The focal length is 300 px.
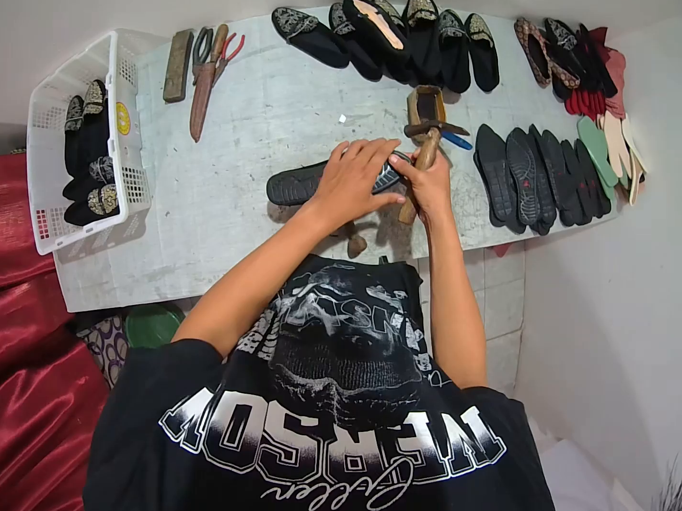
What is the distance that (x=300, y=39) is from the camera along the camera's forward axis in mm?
570

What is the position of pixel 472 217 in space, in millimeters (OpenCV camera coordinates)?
(331, -94, 686)

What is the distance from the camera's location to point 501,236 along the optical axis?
0.700 m

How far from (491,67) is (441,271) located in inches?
24.63

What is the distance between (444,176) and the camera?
42.5 centimetres

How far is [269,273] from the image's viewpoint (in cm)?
38.4

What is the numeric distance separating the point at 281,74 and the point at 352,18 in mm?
219

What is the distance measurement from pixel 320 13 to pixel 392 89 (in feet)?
0.927

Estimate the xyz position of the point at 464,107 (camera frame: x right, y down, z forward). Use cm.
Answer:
(31.8, -37.5, 63.8)

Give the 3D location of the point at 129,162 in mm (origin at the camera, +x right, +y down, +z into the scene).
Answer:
(-474, -207, 513)

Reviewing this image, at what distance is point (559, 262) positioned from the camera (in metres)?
1.562

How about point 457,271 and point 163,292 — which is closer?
point 457,271

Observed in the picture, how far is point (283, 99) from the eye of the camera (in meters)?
0.601

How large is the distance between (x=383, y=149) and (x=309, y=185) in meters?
0.141

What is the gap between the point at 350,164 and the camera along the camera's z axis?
0.423 m

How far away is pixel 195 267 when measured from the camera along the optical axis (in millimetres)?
644

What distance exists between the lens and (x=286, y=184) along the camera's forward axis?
0.491 meters

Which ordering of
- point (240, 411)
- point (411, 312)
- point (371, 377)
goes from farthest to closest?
point (411, 312) → point (371, 377) → point (240, 411)

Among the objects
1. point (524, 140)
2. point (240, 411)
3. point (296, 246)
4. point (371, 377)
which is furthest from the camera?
point (524, 140)

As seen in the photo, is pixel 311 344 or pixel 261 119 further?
pixel 261 119

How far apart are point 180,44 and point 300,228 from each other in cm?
61.1

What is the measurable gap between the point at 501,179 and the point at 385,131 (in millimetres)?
316

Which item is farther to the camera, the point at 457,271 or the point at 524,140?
the point at 524,140
